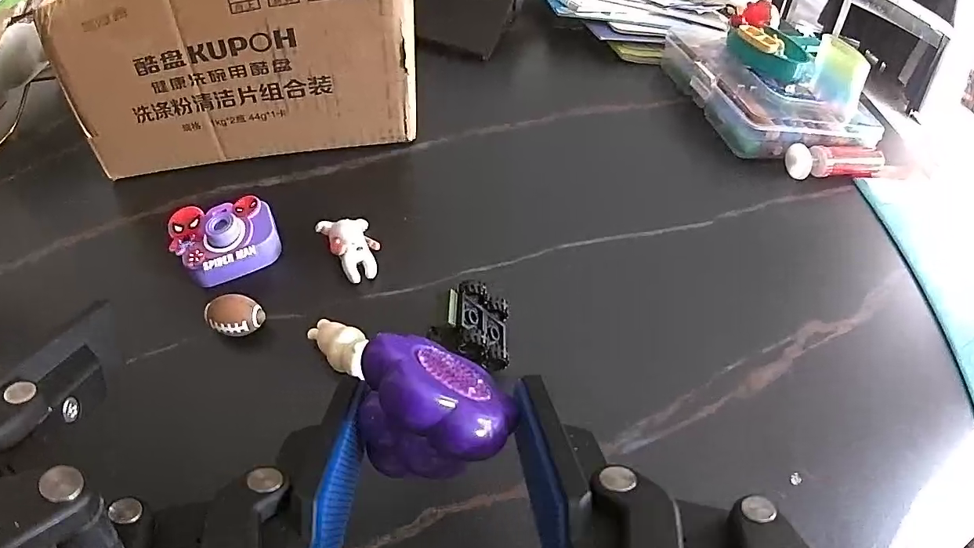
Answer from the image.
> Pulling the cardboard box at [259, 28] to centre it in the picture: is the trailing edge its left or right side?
left
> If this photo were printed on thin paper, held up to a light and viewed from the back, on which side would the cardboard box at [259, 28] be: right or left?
right
